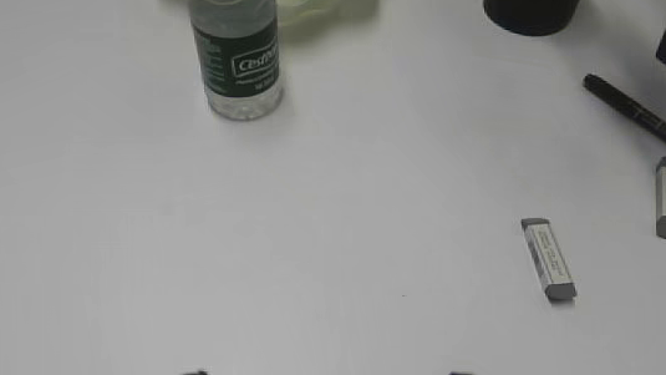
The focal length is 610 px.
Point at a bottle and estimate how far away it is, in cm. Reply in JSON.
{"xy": [233, 8], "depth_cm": 38.8}
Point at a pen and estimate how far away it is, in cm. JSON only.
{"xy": [595, 85], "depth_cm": 48.1}
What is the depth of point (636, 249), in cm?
40.7
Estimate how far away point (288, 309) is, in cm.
37.9
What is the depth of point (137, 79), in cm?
49.0
